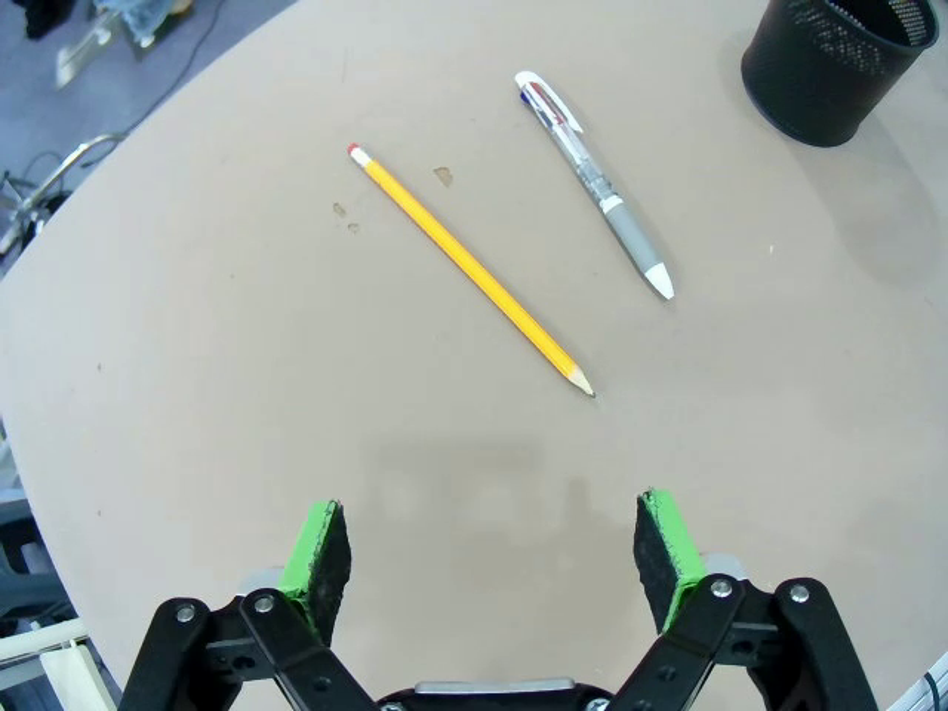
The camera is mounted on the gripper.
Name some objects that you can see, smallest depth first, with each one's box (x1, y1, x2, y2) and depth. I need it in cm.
- black mesh pen holder: [741, 0, 938, 147]; 18.7 cm
- grey and white pen: [515, 71, 674, 299]; 25.6 cm

